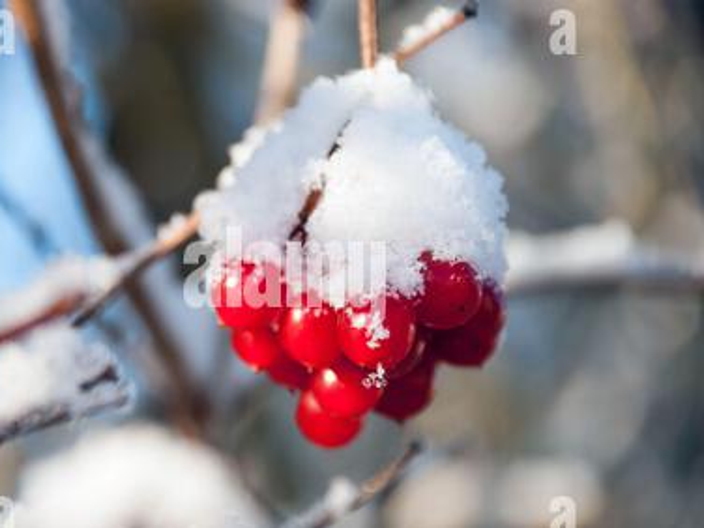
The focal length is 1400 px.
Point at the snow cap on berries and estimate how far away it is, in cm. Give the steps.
Position in the image: (366, 180)
Endpoints: (231, 165), (504, 199)
Span in the image = sqrt((504 - 231)**2 + (199 - 165)**2) = 275 px
Real span ~ 3.2 cm
Depth = focal length * real span / span in the image = 1400 * 3.2 / 275 = 16.3 cm
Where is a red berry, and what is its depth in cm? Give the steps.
Position in the image: (474, 334)
Endpoints: (448, 362), (502, 296)
Span in the image = sqrt((502 - 448)**2 + (362 - 296)**2) = 85 px
Real span ~ 1.0 cm
Depth = focal length * real span / span in the image = 1400 * 1.0 / 85 = 16.5 cm
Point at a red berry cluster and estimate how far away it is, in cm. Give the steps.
Position in the image: (358, 343)
Endpoints: (234, 343), (497, 339)
Span in the image = sqrt((497 - 234)**2 + (343 - 339)**2) = 263 px
Real span ~ 3.1 cm
Depth = focal length * real span / span in the image = 1400 * 3.1 / 263 = 16.5 cm
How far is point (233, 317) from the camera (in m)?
0.163
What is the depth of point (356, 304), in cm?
15.8
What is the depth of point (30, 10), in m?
0.210
